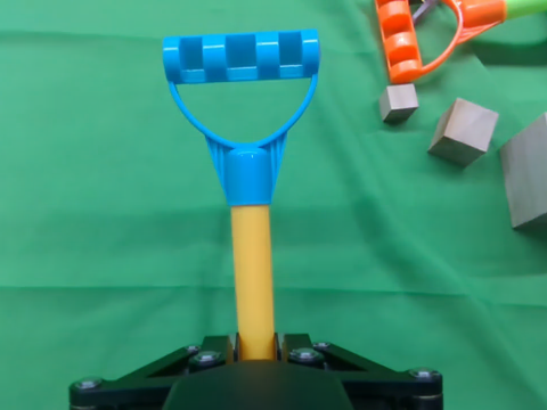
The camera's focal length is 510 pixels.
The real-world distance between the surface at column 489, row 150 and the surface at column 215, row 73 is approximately 10.4 inches.
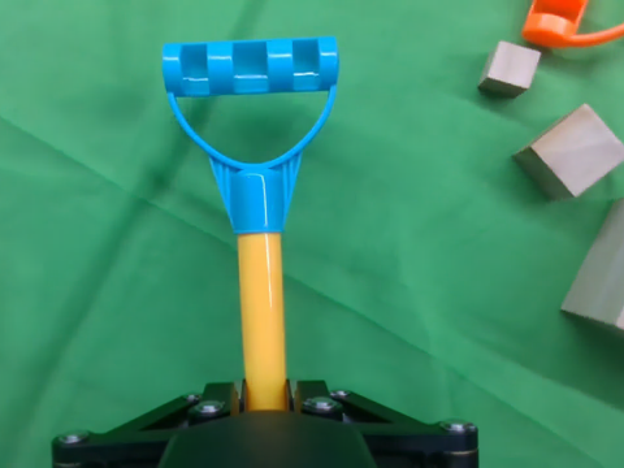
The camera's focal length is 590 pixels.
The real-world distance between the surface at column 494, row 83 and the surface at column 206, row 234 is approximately 6.3 inches.
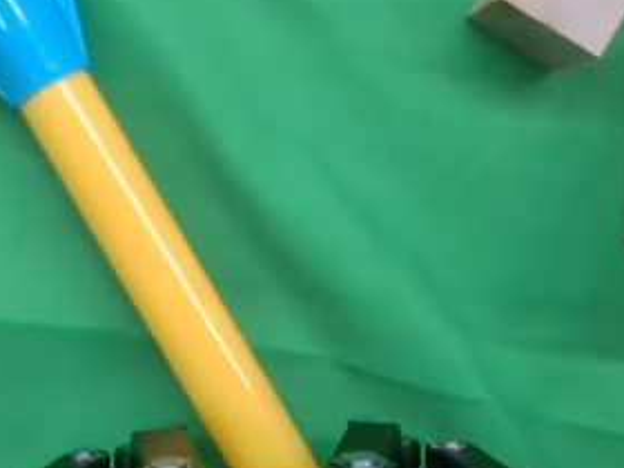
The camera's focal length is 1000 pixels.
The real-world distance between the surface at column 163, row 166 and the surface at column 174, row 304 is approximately 2.7 inches.
